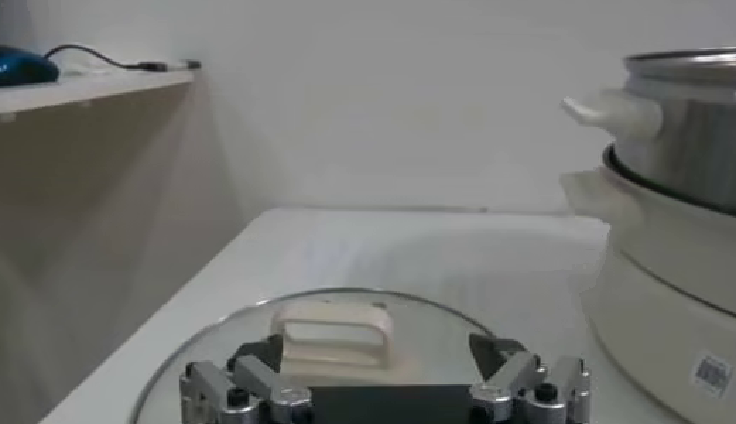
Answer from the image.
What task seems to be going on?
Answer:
Picking up or placing a lid
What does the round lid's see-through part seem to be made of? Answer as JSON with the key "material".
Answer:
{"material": "glass"}
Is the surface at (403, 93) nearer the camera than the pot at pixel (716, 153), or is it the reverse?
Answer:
the pot at pixel (716, 153)
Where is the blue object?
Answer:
The blue object is on the white shelf at the left.
